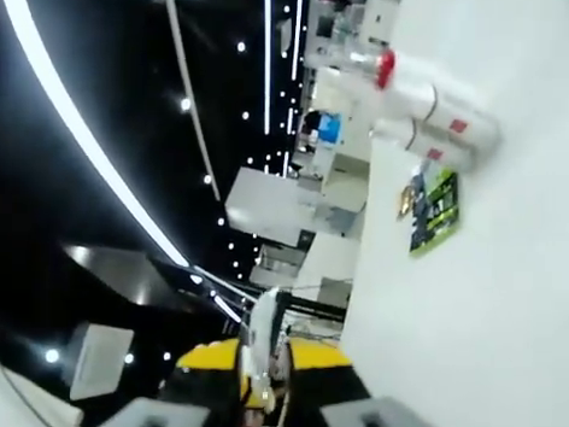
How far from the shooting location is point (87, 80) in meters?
1.52

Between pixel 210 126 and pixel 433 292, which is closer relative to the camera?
pixel 433 292

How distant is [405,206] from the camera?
1.299ft

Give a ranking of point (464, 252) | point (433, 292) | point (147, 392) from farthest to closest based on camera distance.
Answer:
point (147, 392)
point (433, 292)
point (464, 252)

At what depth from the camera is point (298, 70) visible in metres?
5.57

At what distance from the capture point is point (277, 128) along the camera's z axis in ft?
19.29

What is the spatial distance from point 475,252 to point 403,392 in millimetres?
163

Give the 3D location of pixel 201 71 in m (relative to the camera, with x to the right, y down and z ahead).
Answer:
(-1.134, -2.059, 3.077)

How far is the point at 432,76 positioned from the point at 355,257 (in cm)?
202.3

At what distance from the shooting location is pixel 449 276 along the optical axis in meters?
0.21

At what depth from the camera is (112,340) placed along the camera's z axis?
205.6 centimetres

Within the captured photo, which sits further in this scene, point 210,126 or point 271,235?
point 271,235

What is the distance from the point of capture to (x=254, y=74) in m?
4.54

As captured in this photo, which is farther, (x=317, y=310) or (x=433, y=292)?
(x=317, y=310)

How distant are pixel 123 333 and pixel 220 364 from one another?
313.6 cm

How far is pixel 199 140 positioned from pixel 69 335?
10.434 ft

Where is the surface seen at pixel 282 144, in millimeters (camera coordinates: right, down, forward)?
(-28, -1637, 5812)

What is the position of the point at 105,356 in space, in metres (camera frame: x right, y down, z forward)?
(-1.943, 1.553, 1.912)

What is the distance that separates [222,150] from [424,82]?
14.877 ft

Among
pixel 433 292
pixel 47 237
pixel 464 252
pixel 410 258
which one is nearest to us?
pixel 464 252

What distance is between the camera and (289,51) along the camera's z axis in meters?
5.28

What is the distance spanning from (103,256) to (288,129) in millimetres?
5682

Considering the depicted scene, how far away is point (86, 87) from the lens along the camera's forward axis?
1.54 meters
